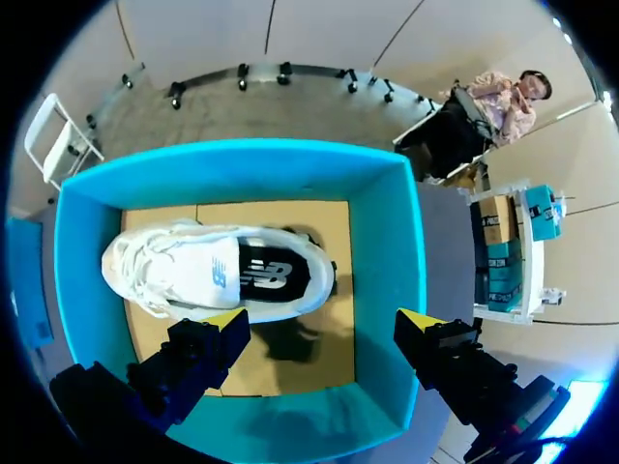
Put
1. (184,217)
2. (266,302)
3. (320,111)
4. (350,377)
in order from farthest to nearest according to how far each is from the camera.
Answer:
1. (320,111)
2. (350,377)
3. (184,217)
4. (266,302)

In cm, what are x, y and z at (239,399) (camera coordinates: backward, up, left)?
(-20.6, -23.5, 12.1)

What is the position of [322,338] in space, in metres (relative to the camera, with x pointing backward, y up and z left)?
(-0.259, -0.141, 0.001)

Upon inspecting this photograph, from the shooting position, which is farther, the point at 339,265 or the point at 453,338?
the point at 339,265

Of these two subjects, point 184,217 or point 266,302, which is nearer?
point 266,302

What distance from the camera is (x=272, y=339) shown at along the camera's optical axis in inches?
9.47

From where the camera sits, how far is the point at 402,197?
169 millimetres

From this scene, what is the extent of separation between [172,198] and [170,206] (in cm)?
3.7

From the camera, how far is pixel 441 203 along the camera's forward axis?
35.6 cm

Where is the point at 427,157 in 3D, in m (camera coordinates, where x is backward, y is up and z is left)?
(-1.166, 0.543, -0.700)

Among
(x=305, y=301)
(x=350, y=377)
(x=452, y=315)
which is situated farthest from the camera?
(x=452, y=315)

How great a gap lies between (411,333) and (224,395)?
0.957 ft

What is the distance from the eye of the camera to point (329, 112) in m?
1.204

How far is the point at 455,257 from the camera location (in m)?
0.351

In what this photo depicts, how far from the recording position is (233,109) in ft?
3.379

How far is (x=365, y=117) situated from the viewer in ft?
4.200

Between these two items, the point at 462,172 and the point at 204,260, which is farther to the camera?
the point at 462,172

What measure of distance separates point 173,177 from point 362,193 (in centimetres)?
21.0

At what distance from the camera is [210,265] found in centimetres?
15.2

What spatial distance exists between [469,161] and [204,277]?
4.415ft

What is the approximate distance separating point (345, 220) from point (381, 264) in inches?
3.78

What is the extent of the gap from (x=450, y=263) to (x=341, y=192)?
270mm

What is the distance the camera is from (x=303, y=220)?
26.8 centimetres
